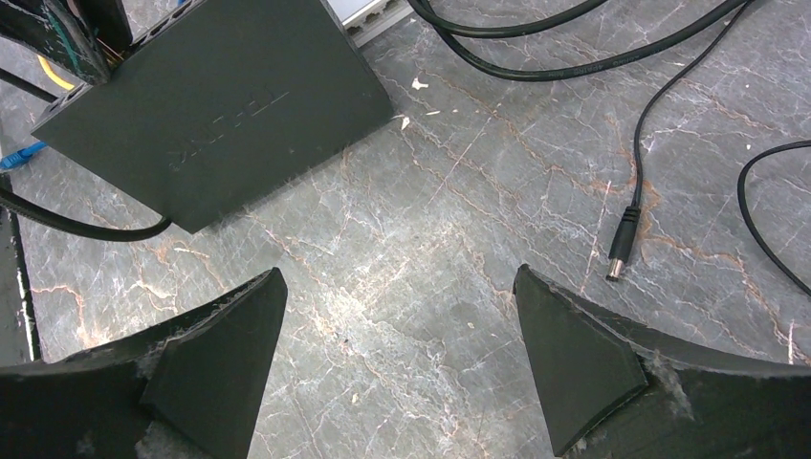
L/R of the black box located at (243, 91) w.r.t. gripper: left
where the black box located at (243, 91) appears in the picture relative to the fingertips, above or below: above
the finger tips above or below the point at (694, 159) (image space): below
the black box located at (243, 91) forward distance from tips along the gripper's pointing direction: 107 millimetres
